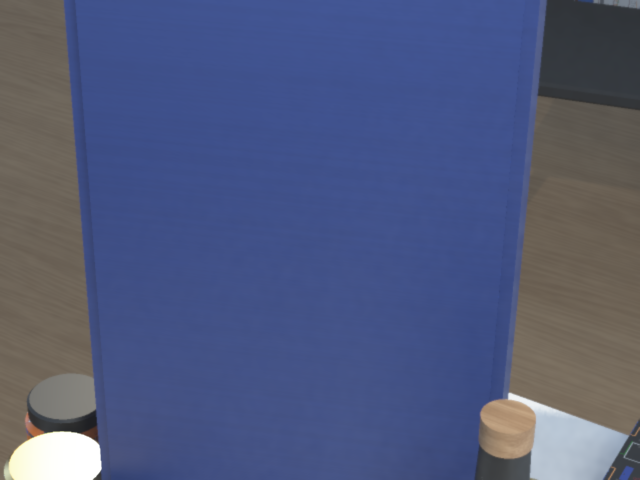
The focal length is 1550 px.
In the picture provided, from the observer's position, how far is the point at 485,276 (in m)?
0.92

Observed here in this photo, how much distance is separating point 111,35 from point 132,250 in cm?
14.5

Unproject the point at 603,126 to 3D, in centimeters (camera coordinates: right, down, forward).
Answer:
(68.6, -27.5, 374.2)

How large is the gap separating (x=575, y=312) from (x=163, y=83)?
7.408 feet

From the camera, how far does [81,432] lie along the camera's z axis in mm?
1137

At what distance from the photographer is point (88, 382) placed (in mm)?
1167

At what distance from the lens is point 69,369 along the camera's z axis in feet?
9.44

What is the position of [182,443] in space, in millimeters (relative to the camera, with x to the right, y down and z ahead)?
(-92, 136, 1034)

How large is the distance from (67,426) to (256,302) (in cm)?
24.2

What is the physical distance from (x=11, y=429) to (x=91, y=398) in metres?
1.63

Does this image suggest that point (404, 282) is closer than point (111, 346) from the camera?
Yes

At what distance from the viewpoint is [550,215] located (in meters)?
3.38

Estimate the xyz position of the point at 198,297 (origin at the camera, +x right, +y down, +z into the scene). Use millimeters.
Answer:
(-76, 36, 969)

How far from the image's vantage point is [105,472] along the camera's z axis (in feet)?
3.49

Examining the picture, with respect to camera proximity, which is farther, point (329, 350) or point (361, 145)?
point (329, 350)

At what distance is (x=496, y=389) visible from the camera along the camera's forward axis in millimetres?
970

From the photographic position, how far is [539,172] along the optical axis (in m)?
3.54

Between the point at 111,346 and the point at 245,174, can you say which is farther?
the point at 111,346

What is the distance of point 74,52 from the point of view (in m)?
0.90

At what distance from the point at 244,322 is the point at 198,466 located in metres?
0.13

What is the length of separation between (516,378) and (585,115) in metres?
1.11
